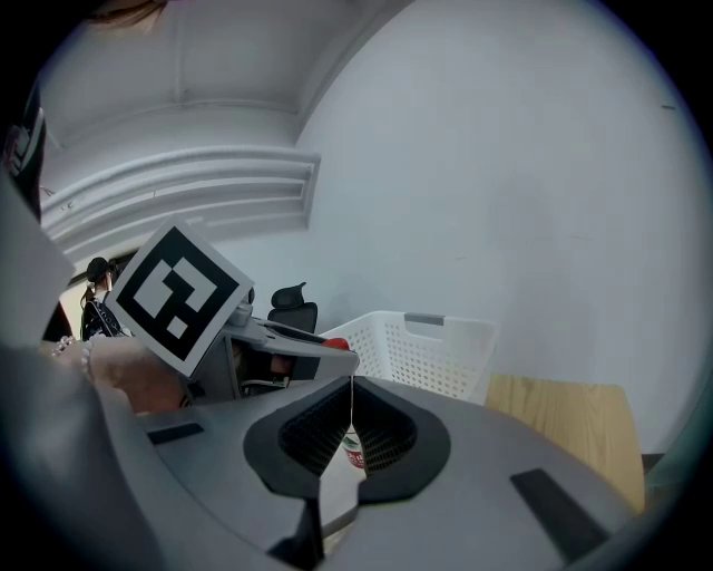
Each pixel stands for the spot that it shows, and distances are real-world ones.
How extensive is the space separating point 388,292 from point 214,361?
920 millimetres

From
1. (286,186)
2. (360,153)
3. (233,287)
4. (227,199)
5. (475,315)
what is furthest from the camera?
(286,186)

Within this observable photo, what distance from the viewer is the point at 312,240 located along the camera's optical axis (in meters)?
1.475

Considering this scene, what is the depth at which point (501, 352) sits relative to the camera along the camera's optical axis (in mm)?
543

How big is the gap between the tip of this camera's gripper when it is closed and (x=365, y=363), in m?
0.268

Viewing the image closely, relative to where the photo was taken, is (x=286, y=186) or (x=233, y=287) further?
(x=286, y=186)

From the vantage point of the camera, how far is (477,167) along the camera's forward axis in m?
0.451

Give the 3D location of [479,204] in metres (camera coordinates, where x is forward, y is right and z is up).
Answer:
(0.493, 0.448, 0.314)

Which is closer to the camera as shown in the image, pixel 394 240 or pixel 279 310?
pixel 394 240

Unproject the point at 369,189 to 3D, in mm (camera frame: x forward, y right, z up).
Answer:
(851, 73, 566)

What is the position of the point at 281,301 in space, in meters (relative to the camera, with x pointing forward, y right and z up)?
(1.132, -0.528, -0.075)

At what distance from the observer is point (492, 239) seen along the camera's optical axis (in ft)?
1.620

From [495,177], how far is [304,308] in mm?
1108

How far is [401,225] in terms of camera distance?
77.5cm

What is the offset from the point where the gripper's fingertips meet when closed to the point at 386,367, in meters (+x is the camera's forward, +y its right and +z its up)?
(0.265, 0.077, -0.125)

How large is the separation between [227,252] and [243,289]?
1450 mm

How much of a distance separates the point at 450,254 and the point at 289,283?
126.0 centimetres

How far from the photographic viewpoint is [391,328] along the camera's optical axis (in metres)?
0.342

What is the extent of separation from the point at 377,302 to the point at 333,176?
3.018 feet

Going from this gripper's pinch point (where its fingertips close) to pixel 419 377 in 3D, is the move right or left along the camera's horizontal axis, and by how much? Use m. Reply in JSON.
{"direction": "right", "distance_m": 0.133}

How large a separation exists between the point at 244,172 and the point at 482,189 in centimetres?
143.8

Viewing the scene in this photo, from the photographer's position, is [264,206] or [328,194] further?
[264,206]

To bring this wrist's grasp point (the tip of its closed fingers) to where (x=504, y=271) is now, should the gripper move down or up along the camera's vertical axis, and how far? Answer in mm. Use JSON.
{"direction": "up", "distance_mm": 123}

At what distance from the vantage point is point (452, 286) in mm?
662

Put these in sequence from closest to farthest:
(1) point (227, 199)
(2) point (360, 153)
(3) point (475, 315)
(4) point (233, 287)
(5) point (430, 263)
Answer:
(4) point (233, 287) → (3) point (475, 315) → (5) point (430, 263) → (2) point (360, 153) → (1) point (227, 199)

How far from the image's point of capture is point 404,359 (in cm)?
32.7

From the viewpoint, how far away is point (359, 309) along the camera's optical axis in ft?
3.953
